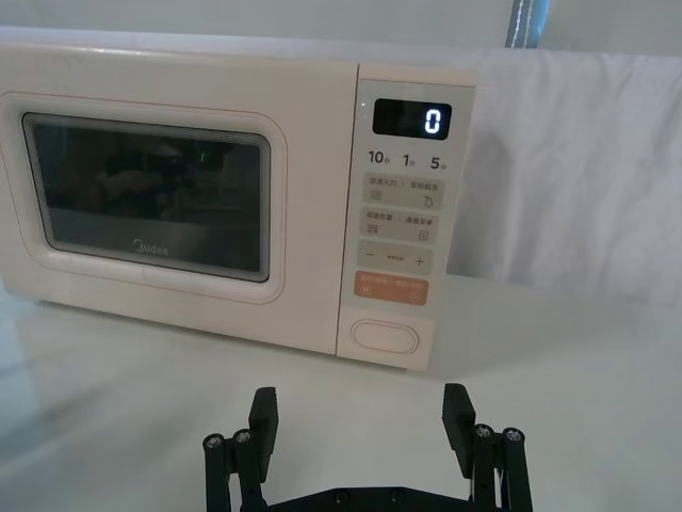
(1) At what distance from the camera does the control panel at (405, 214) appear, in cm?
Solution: roughly 31.3 centimeters
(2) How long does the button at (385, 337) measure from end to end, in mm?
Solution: roughly 57 millimeters
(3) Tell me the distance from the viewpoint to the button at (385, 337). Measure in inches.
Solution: roughly 14.0 inches
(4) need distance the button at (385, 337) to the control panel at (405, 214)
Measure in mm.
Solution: roughly 108 millimeters
